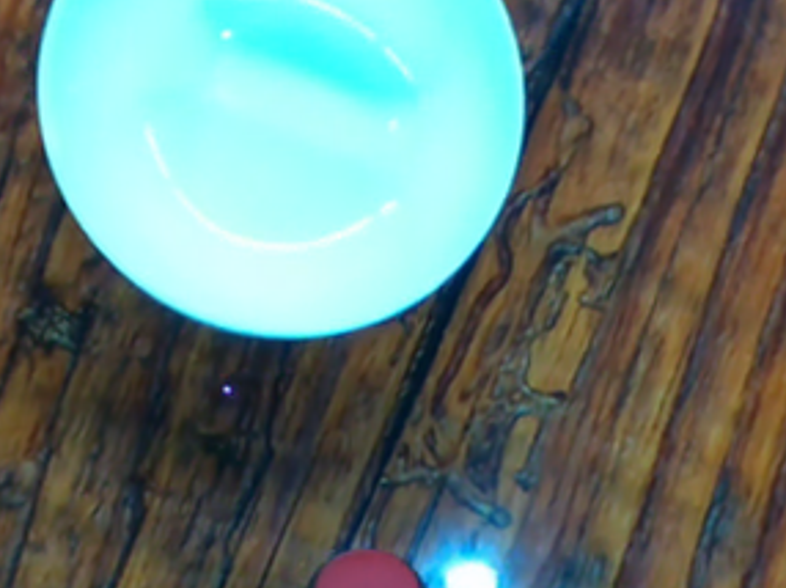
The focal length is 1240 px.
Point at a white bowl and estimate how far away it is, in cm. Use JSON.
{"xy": [281, 64], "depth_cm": 45.9}
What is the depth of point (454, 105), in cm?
43.7
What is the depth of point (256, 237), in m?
0.455
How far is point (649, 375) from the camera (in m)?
0.490
